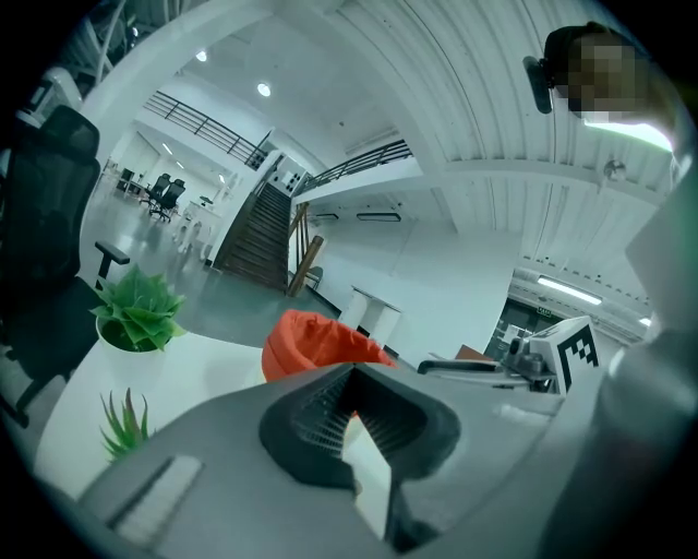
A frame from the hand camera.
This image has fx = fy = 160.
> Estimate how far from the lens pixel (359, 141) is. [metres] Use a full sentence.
From the lens, pixel (359, 141) is about 3.84 m away.
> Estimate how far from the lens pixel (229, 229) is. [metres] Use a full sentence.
From the lens, pixel (229, 229) is about 1.99 m away.
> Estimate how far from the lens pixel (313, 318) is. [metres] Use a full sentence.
From the lens, pixel (313, 318) is about 0.27 m away.
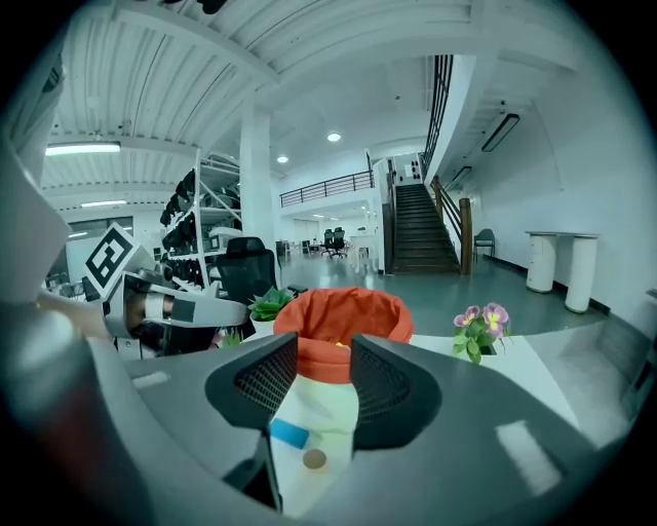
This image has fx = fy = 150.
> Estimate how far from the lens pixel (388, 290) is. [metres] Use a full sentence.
From the lens, pixel (388, 290) is about 2.11 m away.
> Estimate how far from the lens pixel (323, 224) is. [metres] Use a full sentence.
From the lens, pixel (323, 224) is about 5.60 m away.
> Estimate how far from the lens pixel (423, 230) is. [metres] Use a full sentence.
From the lens, pixel (423, 230) is about 2.99 m away.
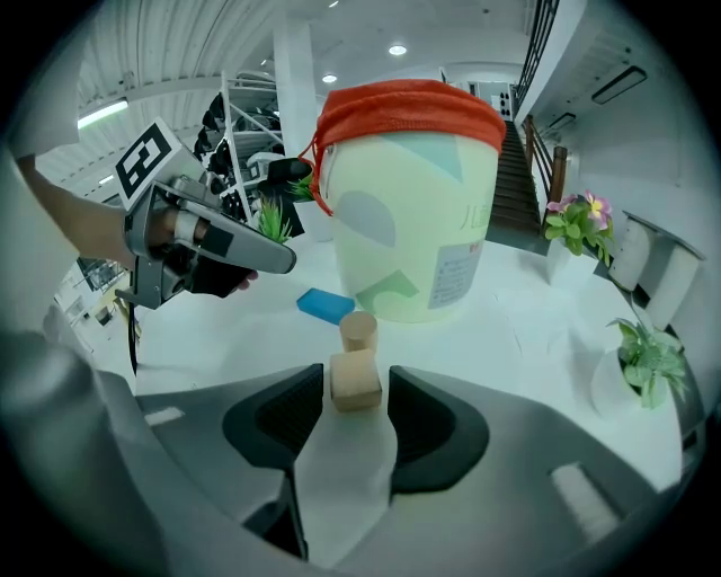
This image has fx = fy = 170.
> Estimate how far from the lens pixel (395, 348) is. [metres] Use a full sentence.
From the lens, pixel (395, 348) is about 0.14 m away.
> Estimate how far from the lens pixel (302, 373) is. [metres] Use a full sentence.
From the lens, pixel (302, 373) is about 0.09 m away.
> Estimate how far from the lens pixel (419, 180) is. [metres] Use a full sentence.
From the lens, pixel (419, 180) is about 0.09 m away.
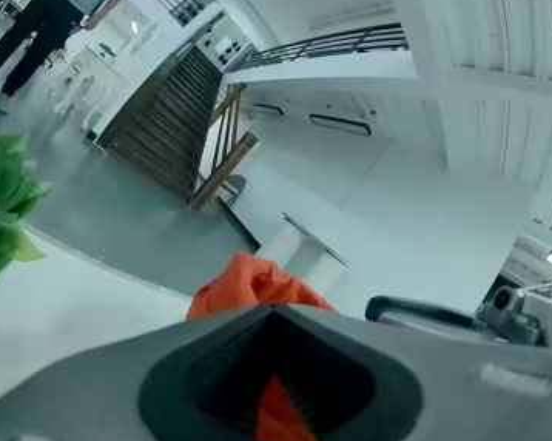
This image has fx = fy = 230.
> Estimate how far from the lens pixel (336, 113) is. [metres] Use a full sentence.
From the lens, pixel (336, 113) is about 3.08 m away.
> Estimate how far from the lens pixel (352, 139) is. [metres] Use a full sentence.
From the lens, pixel (352, 139) is about 3.13 m away.
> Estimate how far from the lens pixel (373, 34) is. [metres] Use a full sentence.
From the lens, pixel (373, 34) is about 2.17 m away.
